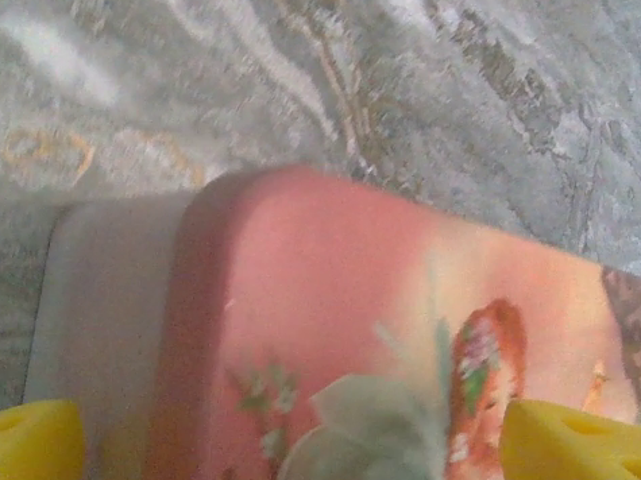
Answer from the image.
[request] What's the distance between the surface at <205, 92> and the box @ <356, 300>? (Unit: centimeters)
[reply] 10.6 centimeters.
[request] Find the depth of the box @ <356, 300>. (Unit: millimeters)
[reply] 85 millimeters.
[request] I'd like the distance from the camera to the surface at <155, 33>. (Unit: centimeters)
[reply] 15.2 centimeters.
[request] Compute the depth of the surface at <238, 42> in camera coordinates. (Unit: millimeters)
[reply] 172 millimeters.
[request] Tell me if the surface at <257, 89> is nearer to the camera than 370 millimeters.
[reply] Yep.
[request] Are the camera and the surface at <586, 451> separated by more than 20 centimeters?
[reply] Nope.
